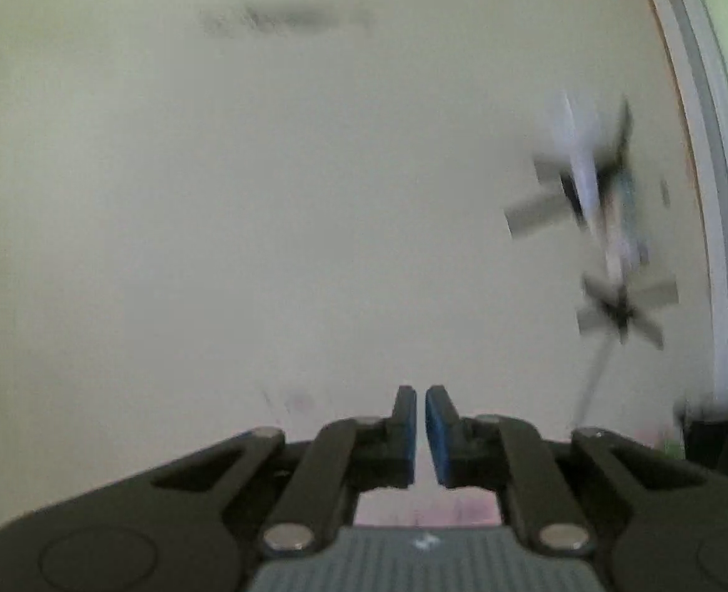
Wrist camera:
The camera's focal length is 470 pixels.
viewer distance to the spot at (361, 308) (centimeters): 59.0
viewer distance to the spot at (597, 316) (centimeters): 66.5
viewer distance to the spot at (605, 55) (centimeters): 63.9
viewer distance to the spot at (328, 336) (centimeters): 58.4
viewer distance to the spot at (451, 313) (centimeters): 61.3
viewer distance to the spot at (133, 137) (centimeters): 52.3
